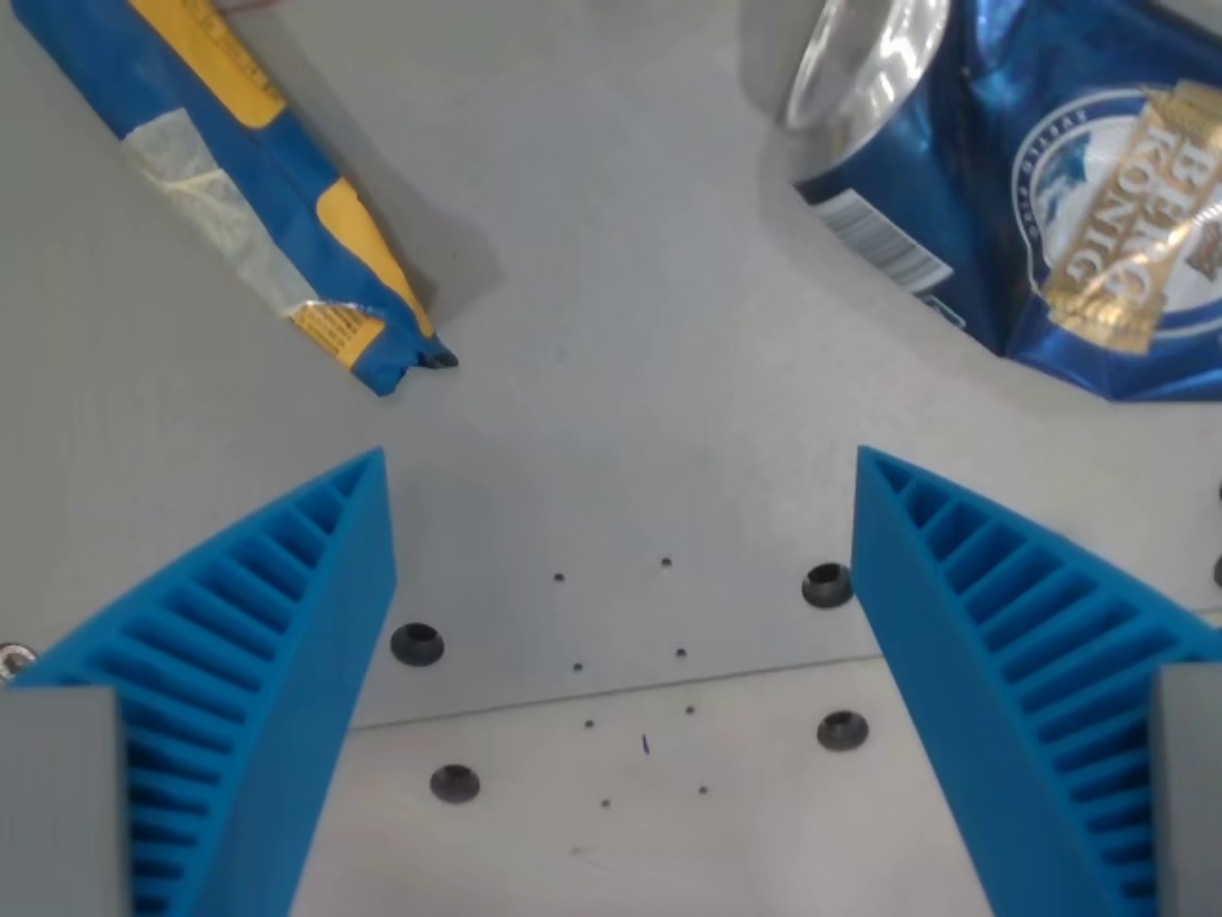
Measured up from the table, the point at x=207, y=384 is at 0.0 centimetres.
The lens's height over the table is 33.2 centimetres.
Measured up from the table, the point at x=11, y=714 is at 25.8 centimetres.
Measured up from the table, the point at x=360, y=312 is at 3.2 centimetres.
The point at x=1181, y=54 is 2.7 centimetres above the table.
